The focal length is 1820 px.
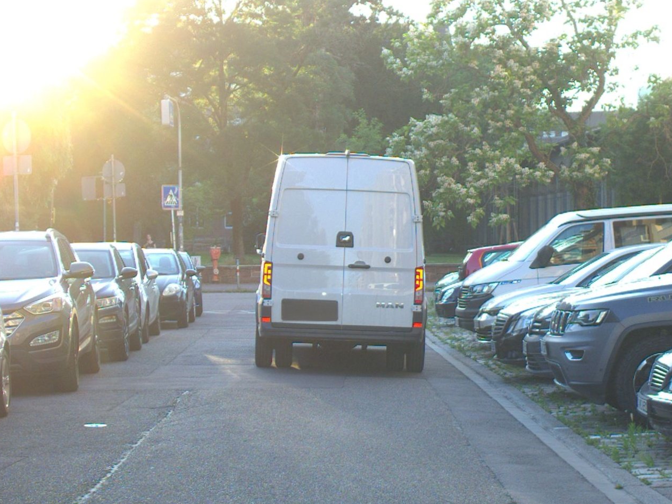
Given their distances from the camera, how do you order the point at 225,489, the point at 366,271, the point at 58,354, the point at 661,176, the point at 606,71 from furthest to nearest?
1. the point at 661,176
2. the point at 606,71
3. the point at 366,271
4. the point at 58,354
5. the point at 225,489

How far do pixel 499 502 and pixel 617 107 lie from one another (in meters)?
54.4

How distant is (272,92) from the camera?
7863 cm

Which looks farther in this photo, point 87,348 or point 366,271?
point 366,271

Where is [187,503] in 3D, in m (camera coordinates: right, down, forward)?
(-0.85, 1.44, 10.46)

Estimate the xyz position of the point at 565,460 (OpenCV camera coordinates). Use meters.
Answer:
(1.69, 1.52, 13.39)

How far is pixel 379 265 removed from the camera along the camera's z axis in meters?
20.8

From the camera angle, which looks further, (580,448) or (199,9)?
(199,9)

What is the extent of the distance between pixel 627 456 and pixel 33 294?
291 inches

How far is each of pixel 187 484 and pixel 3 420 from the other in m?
5.12

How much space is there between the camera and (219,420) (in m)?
15.6

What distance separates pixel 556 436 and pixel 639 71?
49563 mm

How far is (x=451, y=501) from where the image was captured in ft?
35.8

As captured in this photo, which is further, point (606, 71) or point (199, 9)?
point (199, 9)

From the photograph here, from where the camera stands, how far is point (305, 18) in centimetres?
7998

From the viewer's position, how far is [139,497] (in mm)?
10627

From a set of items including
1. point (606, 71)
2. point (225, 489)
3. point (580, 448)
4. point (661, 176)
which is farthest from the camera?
point (661, 176)

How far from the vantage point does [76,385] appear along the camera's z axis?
1859 centimetres

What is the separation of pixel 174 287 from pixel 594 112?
3265 centimetres

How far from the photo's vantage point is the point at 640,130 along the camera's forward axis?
6213cm

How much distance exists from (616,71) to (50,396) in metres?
44.8

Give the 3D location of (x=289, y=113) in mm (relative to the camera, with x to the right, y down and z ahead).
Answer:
(-2008, -5892, 77783)

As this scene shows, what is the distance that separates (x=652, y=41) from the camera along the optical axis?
56573mm
